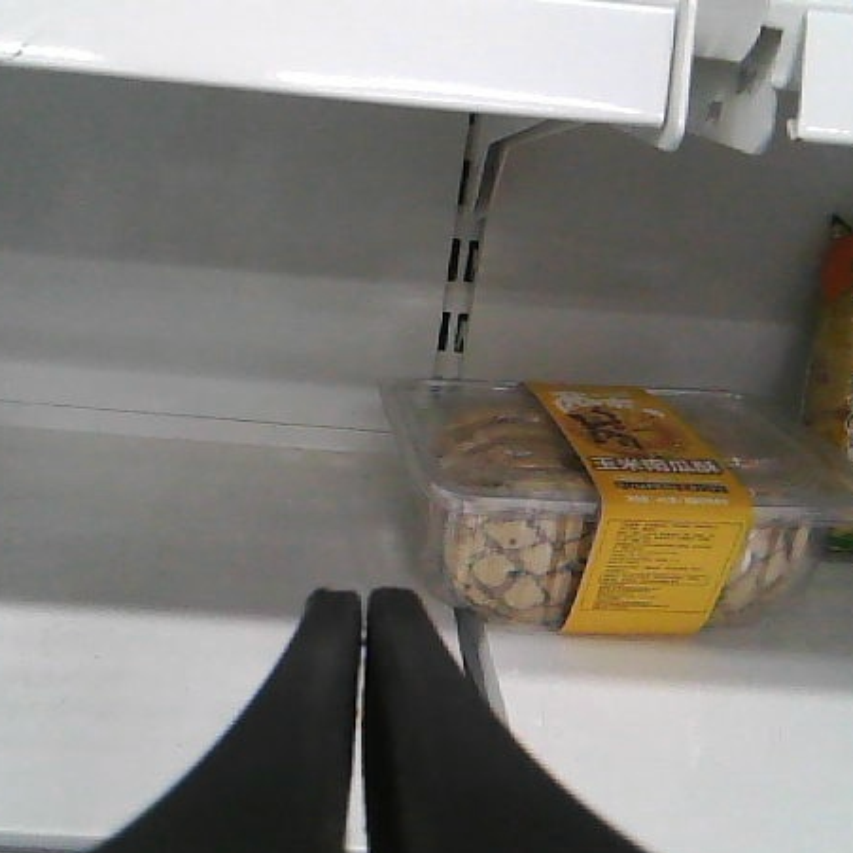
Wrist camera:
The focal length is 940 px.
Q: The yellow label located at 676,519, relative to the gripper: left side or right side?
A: right
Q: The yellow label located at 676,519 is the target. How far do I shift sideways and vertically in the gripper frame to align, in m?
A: right: 0.143, then down: 0.126
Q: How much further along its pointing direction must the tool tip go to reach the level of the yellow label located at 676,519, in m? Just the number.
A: 0.290
